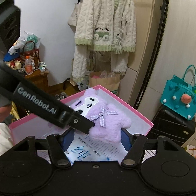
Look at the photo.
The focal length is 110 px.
Operator: From where this photo was taken, how far away is the surface at 84,69 (cm)? Number only.
Robot: 93.4
Operator: Give the depth of the pink box at pixel 136,111 relative to the camera. Use cm. Number only.
Robot: 28.1
Operator: which of the surface at 69,58 and the surface at 85,57 does the camera see from farther away
Robot: surface at 69,58
Operator: Work out how far the surface at 75,56 is from the camera's viewpoint. Use cm. Number only.
Robot: 86.1
